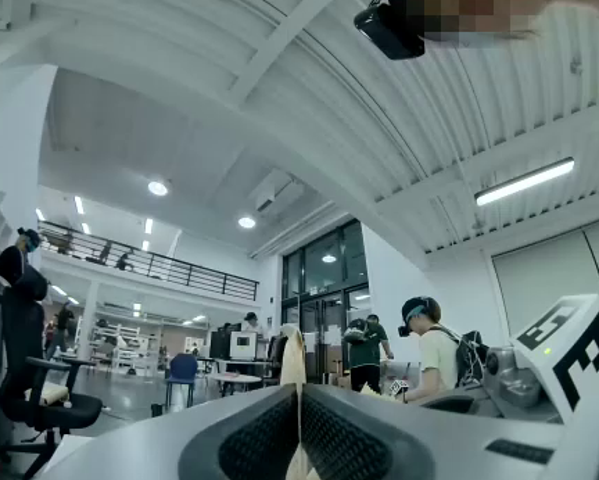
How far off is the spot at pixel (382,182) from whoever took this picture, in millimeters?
2217mm.
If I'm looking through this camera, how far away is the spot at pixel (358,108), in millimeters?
1548mm.
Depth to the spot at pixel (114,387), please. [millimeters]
2349mm.
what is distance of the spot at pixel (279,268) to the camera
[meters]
7.135m.
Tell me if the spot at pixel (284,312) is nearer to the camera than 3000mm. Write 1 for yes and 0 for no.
0
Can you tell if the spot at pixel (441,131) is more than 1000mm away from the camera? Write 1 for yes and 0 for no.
1
